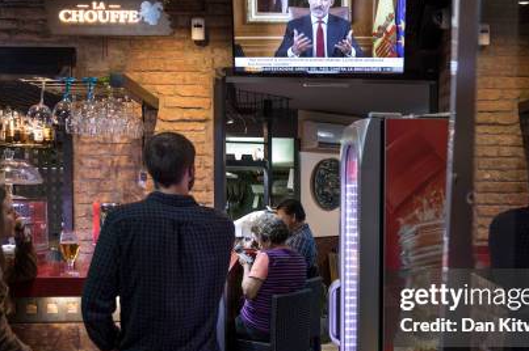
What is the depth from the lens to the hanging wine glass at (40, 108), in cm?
403.9
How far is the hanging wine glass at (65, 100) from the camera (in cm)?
401.2
